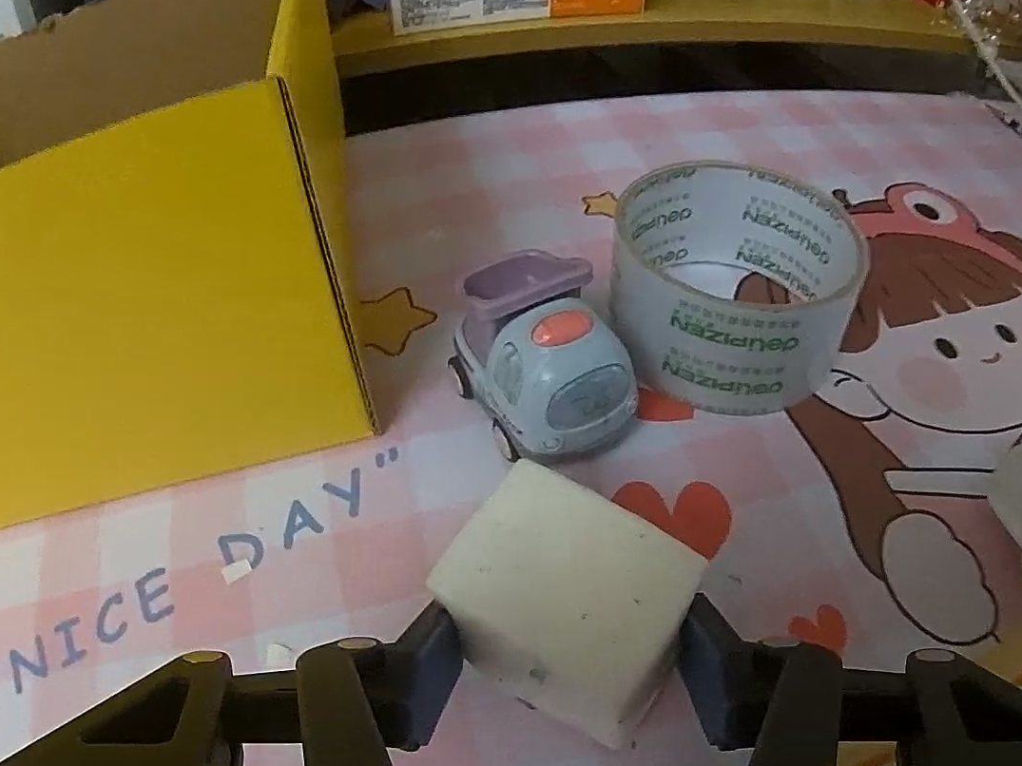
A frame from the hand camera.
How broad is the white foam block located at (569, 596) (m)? 0.051 m
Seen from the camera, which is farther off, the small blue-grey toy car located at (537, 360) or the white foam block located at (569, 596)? the small blue-grey toy car
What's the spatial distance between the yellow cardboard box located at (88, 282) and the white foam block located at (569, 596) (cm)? 13.3 cm
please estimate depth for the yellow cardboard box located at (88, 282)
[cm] 13.7 cm
